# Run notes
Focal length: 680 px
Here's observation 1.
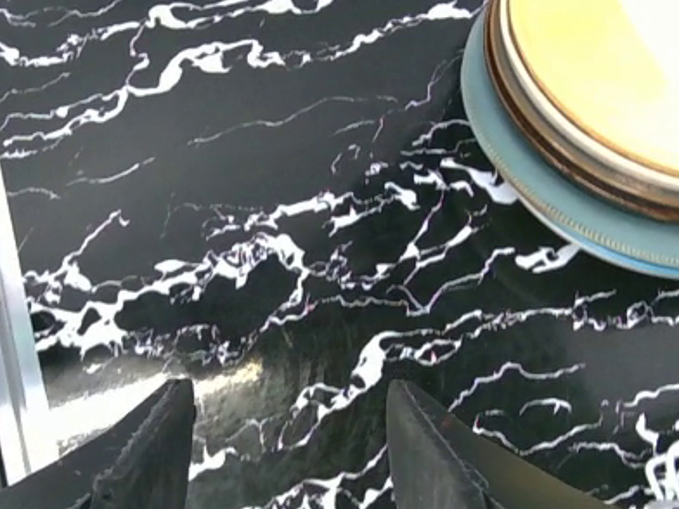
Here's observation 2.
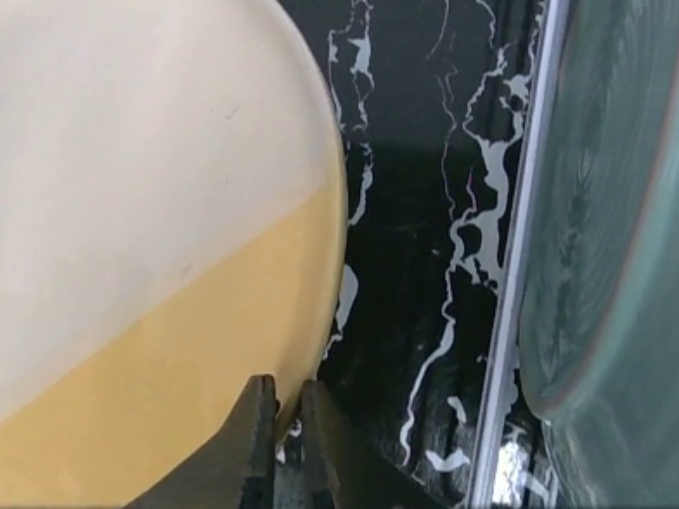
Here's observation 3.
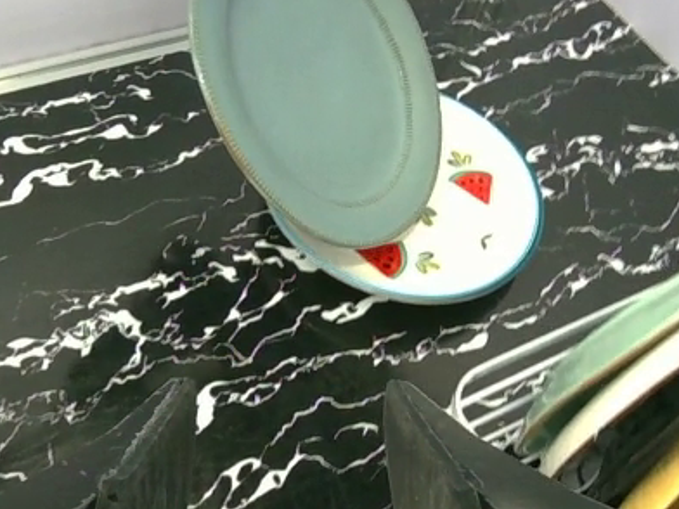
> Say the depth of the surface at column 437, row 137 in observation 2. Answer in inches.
11.2 inches
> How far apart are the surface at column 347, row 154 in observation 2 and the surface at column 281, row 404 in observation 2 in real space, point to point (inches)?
6.2 inches
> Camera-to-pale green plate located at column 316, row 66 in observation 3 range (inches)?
16.6 inches
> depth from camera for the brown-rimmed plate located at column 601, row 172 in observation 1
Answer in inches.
13.4 inches
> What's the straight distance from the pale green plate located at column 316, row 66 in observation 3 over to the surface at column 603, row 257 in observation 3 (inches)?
10.5 inches
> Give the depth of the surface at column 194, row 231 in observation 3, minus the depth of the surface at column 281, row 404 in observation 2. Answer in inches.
13.5 inches
